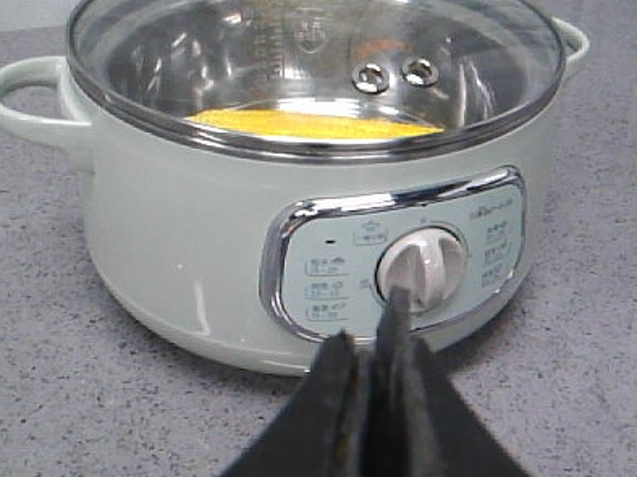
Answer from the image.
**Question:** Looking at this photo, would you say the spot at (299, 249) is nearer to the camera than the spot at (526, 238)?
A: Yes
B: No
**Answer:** A

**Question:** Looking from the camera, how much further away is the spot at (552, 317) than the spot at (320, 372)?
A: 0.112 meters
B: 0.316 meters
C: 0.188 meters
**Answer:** B

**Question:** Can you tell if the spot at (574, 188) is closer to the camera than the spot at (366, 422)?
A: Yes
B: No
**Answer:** B

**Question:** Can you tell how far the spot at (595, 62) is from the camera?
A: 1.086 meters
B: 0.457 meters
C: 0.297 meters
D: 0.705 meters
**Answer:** D

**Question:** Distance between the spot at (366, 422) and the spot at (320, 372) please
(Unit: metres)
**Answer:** 0.010 meters

